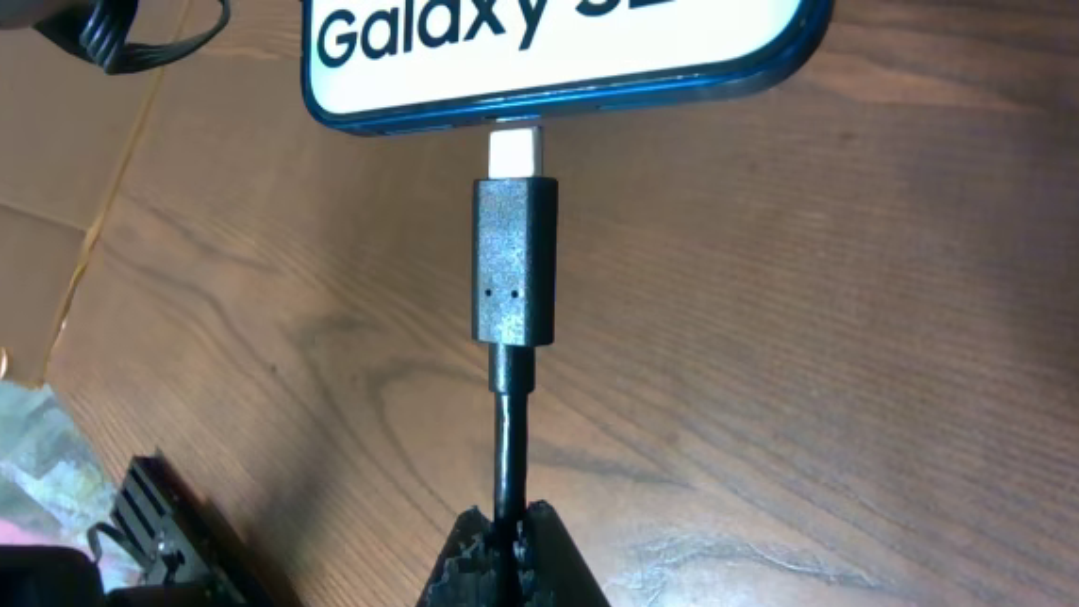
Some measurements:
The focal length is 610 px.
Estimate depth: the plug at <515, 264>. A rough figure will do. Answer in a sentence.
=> Relative to the camera, the plug at <515, 264> sits at a depth of 3 inches.
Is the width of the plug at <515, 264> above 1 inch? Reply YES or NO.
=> NO
